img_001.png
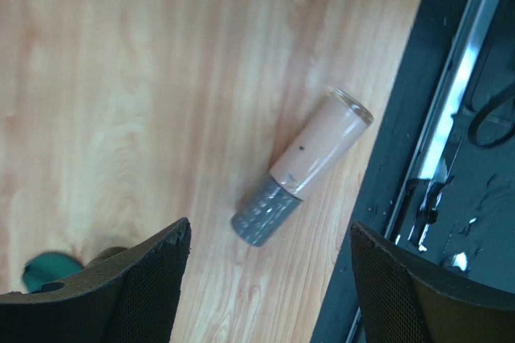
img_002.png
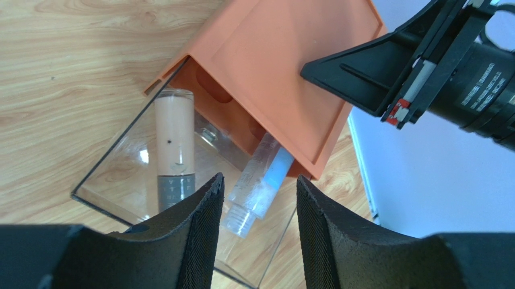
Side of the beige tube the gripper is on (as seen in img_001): left
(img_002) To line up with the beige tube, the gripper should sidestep left.
